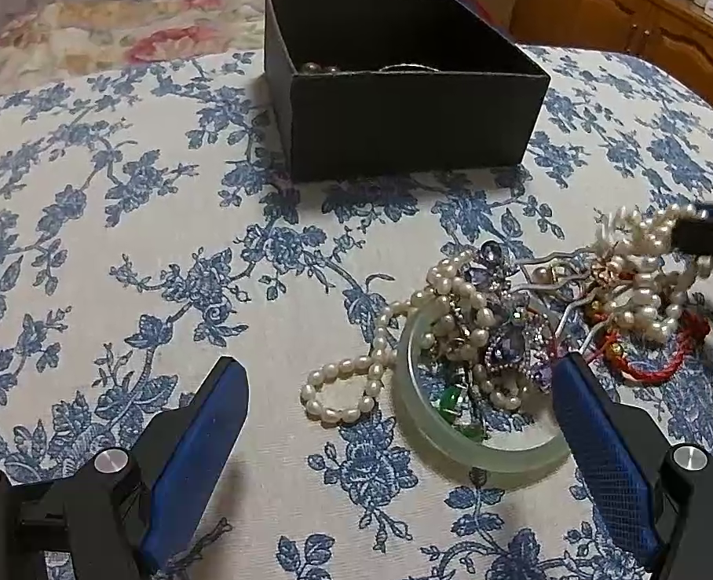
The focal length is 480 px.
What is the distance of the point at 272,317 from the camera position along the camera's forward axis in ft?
0.572

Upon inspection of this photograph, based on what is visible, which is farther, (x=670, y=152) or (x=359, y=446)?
(x=670, y=152)

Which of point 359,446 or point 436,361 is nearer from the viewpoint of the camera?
point 359,446

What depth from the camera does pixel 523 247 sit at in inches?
8.20

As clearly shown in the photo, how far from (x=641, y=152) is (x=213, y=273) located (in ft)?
0.921

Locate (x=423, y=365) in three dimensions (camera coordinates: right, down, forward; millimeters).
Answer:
(23, 27, 167)

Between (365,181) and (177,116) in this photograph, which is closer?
(365,181)

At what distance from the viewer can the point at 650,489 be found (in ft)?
0.220

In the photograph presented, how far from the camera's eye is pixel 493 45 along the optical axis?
0.246 m

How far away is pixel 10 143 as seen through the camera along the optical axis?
0.230 metres

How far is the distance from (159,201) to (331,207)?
81mm

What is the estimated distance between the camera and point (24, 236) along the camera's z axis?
0.609 feet

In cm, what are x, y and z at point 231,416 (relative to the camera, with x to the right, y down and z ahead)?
(-3.0, 3.0, 11.0)

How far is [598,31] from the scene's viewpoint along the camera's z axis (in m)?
1.324

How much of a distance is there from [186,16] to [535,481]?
4.312 feet

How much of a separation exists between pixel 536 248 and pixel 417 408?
0.104 meters

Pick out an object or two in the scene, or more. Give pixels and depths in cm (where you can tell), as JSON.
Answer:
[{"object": "pale green jade bangle", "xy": [473, 448]}, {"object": "black open box", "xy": [403, 78], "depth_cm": 18.9}, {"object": "red cord bracelet", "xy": [662, 361]}, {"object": "wooden cabinet", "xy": [638, 16], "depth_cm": 115.6}]

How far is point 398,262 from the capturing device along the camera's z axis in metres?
0.197
